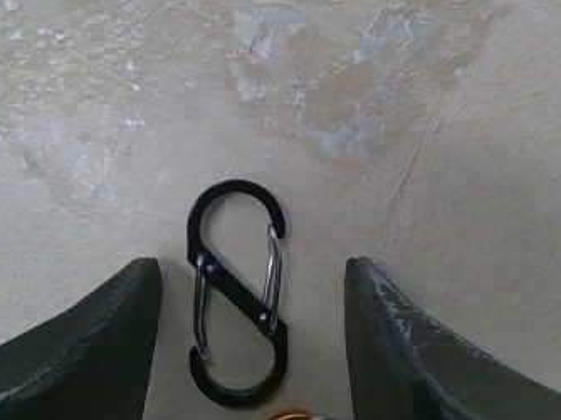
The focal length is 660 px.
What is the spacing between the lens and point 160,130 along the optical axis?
15.5 centimetres

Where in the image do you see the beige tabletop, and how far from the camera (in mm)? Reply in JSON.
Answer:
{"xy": [447, 7], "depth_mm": 157}

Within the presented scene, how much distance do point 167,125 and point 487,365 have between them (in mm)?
96

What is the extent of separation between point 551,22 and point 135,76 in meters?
0.103

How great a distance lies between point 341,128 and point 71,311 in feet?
0.253

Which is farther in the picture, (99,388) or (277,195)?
(277,195)

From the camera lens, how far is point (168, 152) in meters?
0.155

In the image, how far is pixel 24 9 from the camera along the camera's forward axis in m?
0.155

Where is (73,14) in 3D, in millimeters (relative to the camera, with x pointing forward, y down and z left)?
(155, -47, 50)

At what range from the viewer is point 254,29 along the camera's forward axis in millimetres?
156

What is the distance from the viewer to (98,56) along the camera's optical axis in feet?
0.508

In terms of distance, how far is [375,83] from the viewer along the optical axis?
0.156 metres

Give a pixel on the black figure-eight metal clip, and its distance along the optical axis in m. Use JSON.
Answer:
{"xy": [237, 293], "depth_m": 0.153}

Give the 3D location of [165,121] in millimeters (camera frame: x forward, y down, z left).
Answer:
(155, -21, 27)

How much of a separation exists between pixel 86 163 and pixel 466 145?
9.1 cm

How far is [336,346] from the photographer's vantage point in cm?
15.6

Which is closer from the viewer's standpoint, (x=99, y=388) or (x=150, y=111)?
(x=99, y=388)

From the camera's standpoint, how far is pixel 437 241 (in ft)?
0.514
